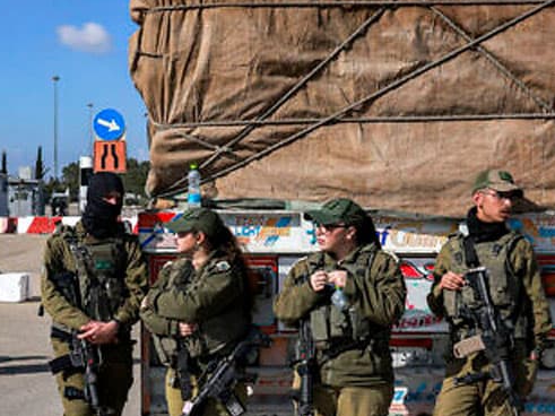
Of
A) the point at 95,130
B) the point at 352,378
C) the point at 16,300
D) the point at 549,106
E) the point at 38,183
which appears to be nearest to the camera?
the point at 352,378

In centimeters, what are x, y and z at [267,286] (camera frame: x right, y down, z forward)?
(-6, 43, 475)

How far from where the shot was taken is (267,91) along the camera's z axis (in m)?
5.16

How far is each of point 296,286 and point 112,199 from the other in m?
1.18

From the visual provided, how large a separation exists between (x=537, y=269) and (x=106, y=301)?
2271mm

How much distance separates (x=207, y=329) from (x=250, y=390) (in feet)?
1.81

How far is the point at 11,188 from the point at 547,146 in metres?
40.6

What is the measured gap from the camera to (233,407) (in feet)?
14.4

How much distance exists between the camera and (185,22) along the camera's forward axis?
17.1 ft

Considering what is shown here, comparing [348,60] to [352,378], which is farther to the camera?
[348,60]

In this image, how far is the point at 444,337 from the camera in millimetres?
4833

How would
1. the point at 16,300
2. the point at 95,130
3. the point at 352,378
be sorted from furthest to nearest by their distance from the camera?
the point at 16,300, the point at 95,130, the point at 352,378

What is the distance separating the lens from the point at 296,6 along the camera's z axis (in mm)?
5109

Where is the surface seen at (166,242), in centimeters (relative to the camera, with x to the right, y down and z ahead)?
(-62, 19, 481)

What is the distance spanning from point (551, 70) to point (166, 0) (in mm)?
2268

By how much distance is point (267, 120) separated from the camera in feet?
17.0

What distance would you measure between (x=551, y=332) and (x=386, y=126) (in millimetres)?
1476

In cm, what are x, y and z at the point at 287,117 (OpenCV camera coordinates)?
(6, -54, 519)

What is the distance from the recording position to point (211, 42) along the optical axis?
5157mm

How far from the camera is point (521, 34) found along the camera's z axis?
200 inches

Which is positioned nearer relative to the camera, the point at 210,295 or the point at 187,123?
the point at 210,295

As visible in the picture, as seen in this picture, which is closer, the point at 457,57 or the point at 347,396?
the point at 347,396

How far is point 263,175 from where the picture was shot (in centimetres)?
523
